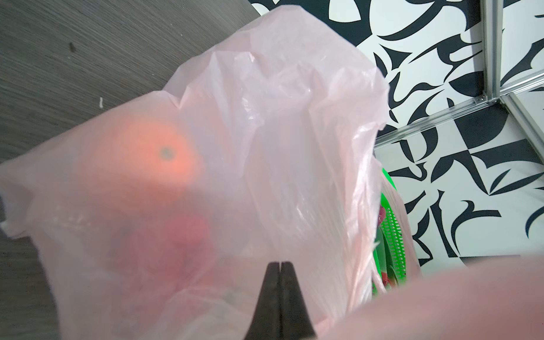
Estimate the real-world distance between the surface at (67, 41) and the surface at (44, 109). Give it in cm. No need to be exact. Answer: It's about 6 centimetres.
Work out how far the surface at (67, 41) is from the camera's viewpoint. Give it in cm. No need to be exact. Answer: Around 17 centimetres.
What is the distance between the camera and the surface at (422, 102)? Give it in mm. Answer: The camera is 731 millimetres from the surface at (422, 102).
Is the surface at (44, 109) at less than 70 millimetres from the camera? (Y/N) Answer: N
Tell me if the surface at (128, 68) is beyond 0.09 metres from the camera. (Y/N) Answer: Y
